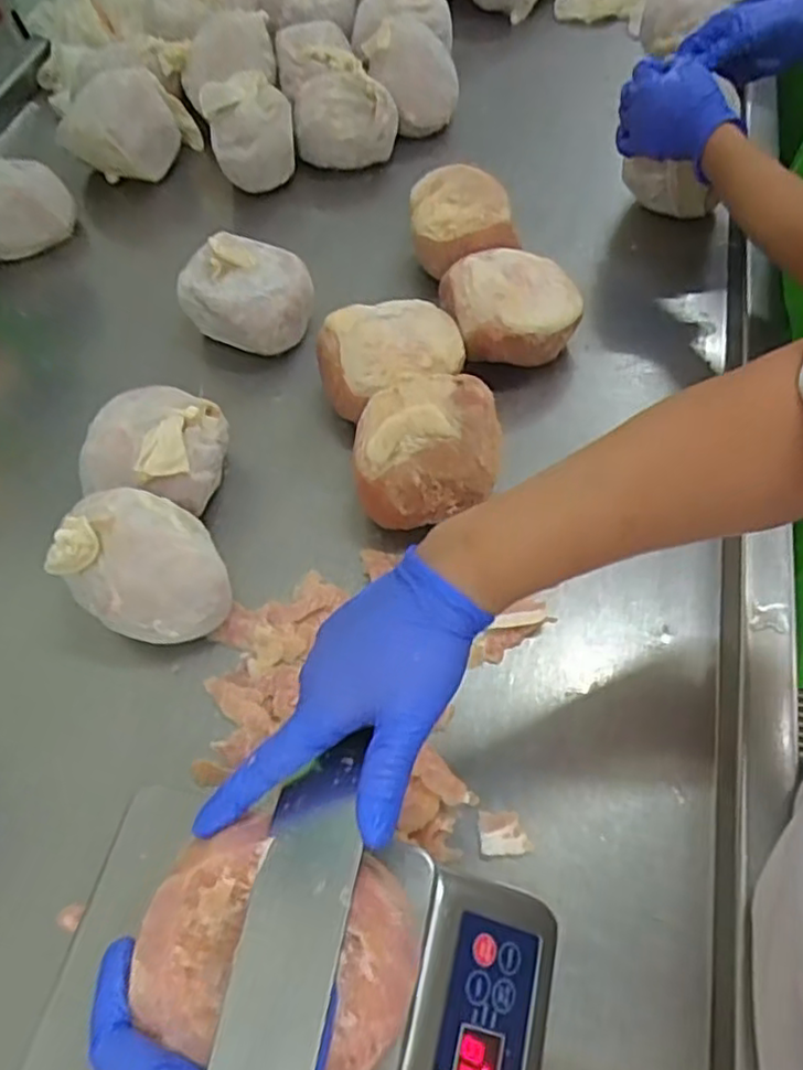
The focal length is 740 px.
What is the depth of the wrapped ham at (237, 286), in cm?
79.6
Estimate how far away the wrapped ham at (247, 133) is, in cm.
95.4
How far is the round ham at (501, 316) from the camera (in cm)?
73.8
